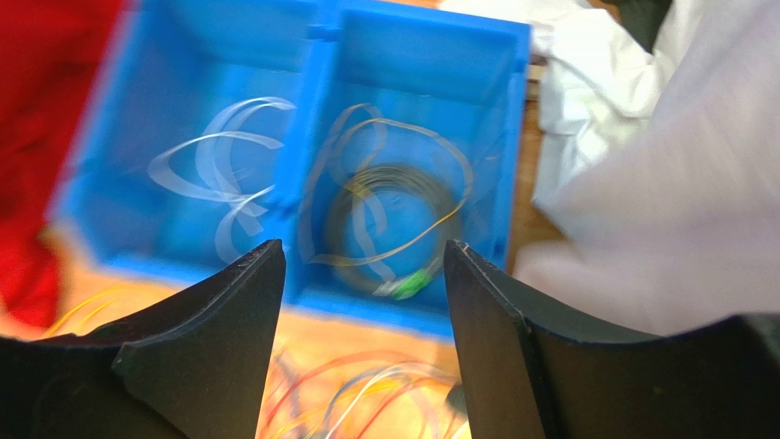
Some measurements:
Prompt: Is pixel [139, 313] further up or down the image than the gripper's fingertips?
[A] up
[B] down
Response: [B] down

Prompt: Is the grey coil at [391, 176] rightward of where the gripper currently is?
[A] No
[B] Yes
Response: [B] Yes

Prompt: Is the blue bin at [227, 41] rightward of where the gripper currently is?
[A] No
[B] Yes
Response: [A] No

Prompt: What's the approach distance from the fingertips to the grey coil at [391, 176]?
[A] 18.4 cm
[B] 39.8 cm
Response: [A] 18.4 cm

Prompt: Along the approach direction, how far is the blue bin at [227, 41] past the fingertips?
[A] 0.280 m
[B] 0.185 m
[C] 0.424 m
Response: [A] 0.280 m

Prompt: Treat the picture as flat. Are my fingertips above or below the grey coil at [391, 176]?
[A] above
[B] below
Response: [B] below

